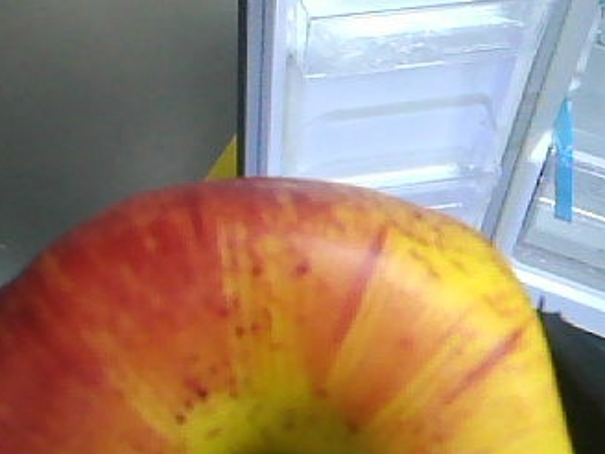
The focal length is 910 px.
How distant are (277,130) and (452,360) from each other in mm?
1003

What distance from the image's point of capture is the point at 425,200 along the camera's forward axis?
1.221 m

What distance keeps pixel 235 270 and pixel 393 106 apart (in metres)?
1.048

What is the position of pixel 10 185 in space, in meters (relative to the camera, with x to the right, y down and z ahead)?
(-0.570, -0.080, 1.752)

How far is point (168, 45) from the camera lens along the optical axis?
204.2 centimetres

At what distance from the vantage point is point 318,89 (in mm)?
1063

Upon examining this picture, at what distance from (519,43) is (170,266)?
3.247ft

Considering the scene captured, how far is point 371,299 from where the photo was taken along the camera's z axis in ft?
0.298

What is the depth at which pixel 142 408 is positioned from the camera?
8.8 cm

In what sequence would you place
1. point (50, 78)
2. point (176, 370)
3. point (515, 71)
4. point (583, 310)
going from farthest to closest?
point (50, 78), point (583, 310), point (515, 71), point (176, 370)

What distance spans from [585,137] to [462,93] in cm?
65.6

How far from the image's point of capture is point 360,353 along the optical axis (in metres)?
0.090

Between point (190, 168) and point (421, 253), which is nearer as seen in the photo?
point (421, 253)

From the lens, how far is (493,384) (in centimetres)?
9.2

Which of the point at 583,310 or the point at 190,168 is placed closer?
the point at 583,310

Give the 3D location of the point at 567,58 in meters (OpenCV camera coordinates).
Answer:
(0.346, -0.222, 1.194)

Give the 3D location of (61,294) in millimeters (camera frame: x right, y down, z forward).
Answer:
(-24, 7, 90)

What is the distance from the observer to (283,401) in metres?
0.091

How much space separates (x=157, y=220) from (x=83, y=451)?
0.076ft

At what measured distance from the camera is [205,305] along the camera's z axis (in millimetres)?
89

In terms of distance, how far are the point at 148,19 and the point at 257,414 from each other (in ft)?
6.914

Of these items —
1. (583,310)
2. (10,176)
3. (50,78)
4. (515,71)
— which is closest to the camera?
(515,71)

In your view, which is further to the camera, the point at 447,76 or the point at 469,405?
the point at 447,76
